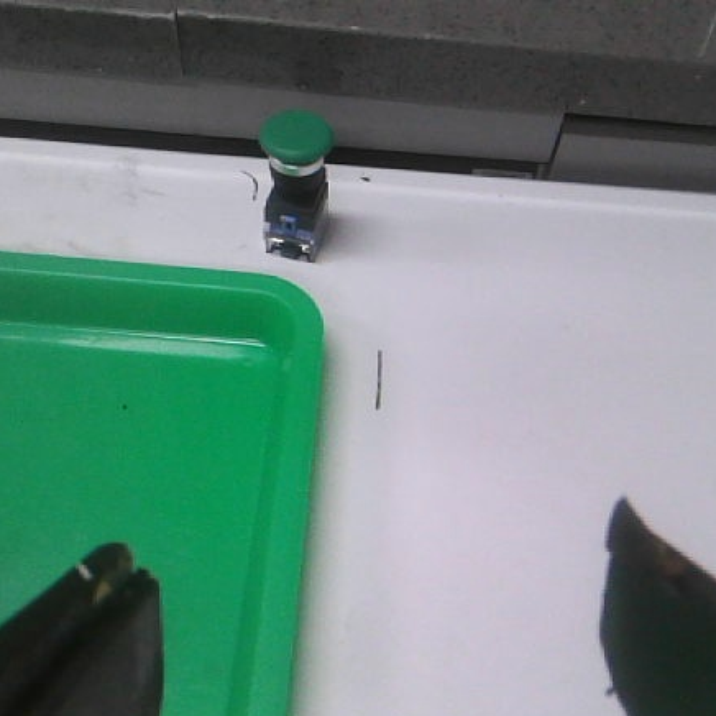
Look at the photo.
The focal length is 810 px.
- teleop check: sideways distance from claw to the green button? In mm, please.
- Left by 38 millimeters
- Relative to my gripper, is the green tray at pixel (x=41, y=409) on the left or the right?
- Left
- how far ahead of the gripper tips is the green tray along its axis
In mm, please.
- Approximately 261 millimeters
- What is the depth gap between the gripper fingertips and the green button, along the approach direction only? In mm, please.
- Approximately 331 millimeters
- Going by the picture from the wrist, should the gripper shift up or shift down to point at the green button?
- Up
